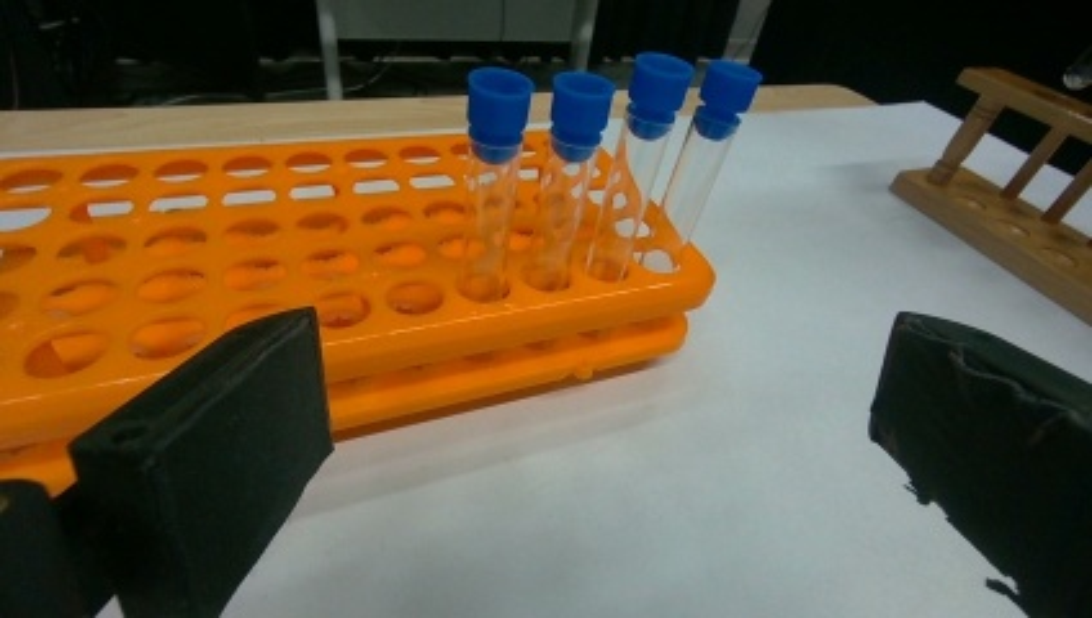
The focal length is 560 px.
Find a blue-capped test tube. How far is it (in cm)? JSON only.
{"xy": [580, 91], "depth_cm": 14.9}
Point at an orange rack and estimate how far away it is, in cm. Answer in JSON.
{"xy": [168, 243], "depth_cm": 18.3}
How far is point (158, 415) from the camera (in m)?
0.057
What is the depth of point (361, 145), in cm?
23.9
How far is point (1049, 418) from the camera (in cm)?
6.0
